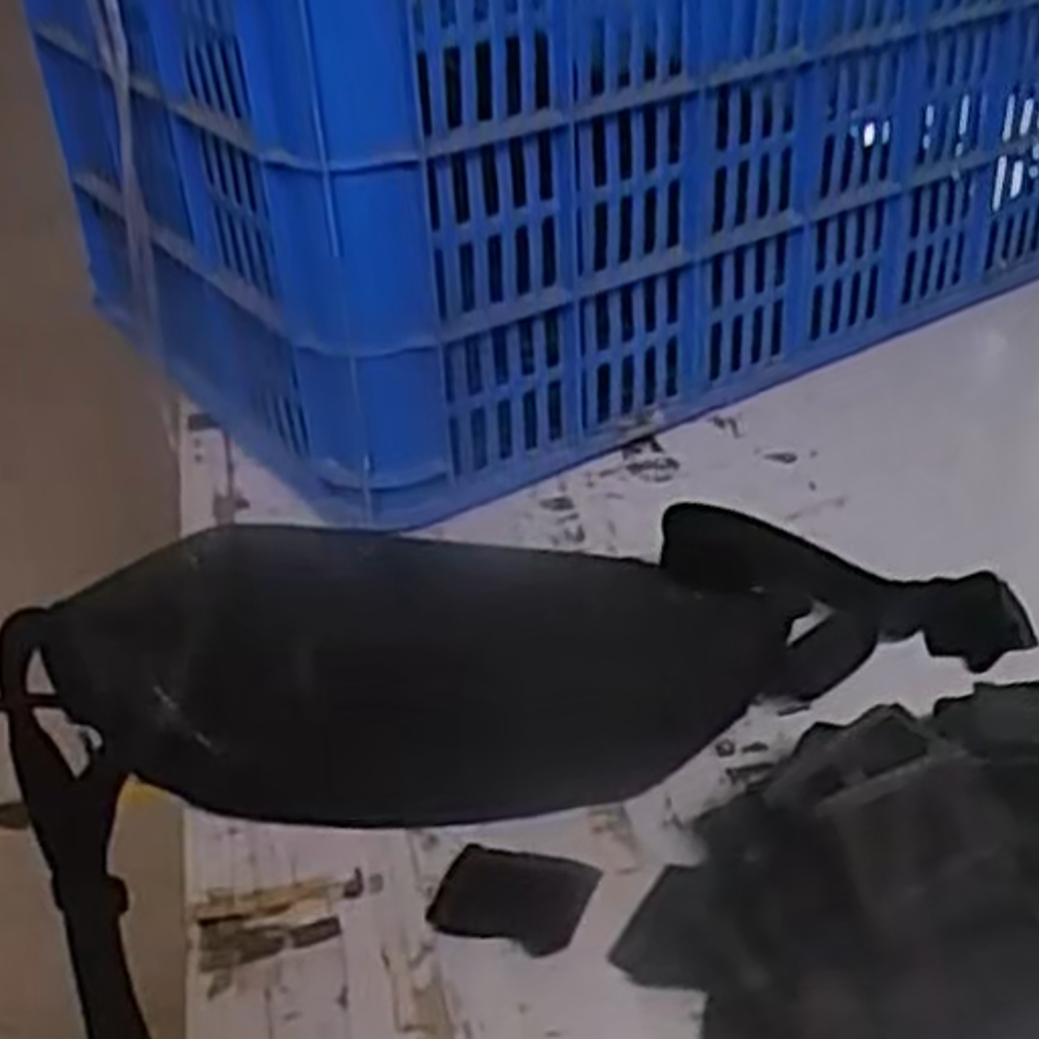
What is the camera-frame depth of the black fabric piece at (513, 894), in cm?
49.5
